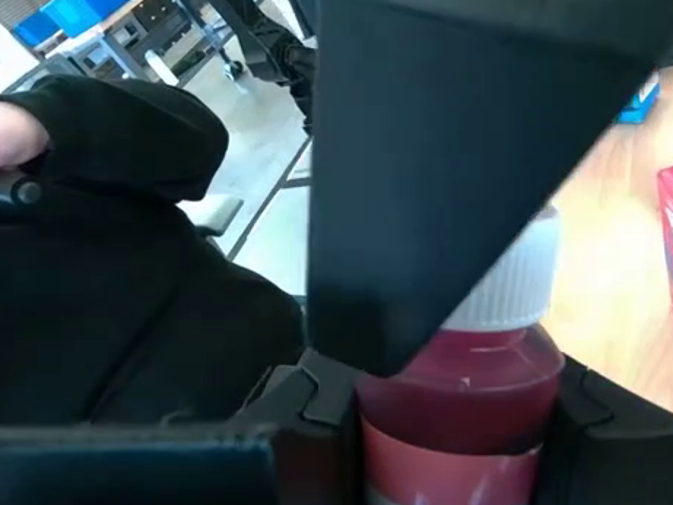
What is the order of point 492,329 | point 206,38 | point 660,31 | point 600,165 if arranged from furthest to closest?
1. point 206,38
2. point 600,165
3. point 492,329
4. point 660,31

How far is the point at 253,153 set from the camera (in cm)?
309.3

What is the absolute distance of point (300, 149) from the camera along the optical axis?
2770 millimetres

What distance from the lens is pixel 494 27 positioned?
3.4 centimetres

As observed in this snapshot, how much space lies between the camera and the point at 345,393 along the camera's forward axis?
2.66 inches

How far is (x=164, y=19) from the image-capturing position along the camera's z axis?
369.9cm

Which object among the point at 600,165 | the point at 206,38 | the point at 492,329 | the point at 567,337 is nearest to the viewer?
the point at 492,329

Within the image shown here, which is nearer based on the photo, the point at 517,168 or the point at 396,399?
the point at 517,168

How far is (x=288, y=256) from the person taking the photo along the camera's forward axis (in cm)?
208.5

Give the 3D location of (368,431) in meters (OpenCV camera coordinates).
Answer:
(0.005, 0.026, 0.068)

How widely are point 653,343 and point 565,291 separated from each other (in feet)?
0.237

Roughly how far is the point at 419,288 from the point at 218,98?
4.627 m

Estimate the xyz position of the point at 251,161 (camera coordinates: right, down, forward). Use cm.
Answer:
(-51.9, -57.1, 303.2)

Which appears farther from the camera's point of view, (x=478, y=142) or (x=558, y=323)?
(x=558, y=323)

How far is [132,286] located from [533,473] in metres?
0.568

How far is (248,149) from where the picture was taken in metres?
3.175

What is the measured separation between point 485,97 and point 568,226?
39.2 cm

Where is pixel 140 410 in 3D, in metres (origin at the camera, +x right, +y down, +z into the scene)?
(-0.209, 0.171, 0.535)

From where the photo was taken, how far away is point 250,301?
70.9 centimetres

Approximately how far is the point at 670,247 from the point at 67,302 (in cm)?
54.2

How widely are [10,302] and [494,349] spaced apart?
54.7 cm

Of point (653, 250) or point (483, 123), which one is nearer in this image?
point (483, 123)

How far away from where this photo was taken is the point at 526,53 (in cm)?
3.4
